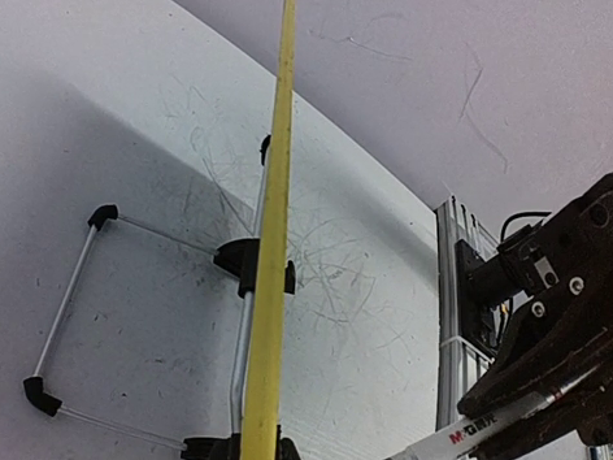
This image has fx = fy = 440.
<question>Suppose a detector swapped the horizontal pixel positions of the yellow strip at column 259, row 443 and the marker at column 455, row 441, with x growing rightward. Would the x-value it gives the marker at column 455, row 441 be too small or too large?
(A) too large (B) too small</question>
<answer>(B)</answer>
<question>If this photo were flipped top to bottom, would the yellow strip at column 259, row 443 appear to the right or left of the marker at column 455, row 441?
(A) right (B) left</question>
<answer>(B)</answer>
